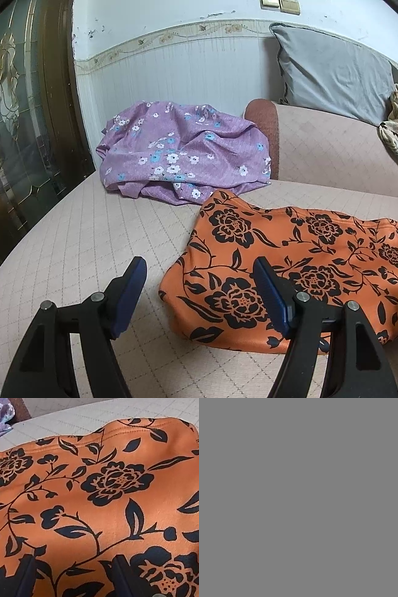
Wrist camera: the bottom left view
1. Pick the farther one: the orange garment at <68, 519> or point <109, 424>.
point <109, 424>
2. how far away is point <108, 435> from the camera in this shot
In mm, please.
256 mm
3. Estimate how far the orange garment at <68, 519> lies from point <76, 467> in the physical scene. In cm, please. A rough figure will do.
9 cm
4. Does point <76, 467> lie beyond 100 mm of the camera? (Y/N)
Y
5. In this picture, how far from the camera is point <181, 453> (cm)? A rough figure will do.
20 cm
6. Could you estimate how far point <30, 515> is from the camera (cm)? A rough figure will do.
20 cm
